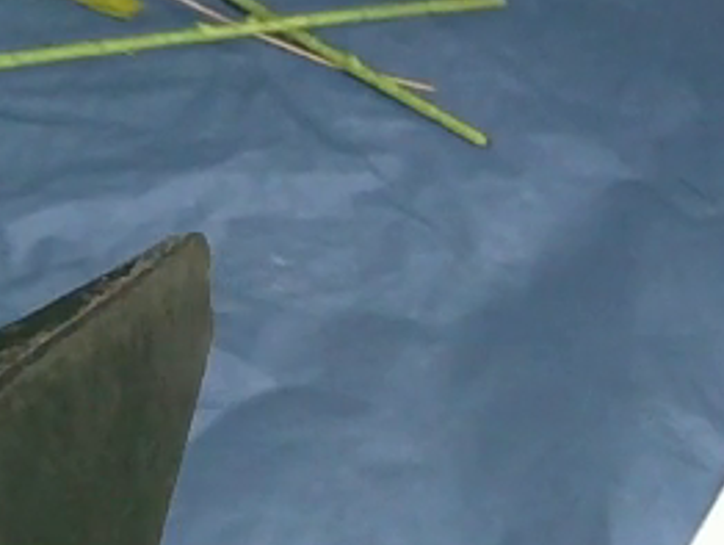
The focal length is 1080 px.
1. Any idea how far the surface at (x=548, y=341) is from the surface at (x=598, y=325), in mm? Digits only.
22
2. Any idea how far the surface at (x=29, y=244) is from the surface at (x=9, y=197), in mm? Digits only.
17
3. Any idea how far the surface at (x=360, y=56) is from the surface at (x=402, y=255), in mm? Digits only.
82
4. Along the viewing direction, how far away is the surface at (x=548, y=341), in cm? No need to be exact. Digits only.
41
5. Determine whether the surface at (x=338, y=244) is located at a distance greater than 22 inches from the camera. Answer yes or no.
no
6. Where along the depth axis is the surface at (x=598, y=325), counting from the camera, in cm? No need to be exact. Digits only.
41
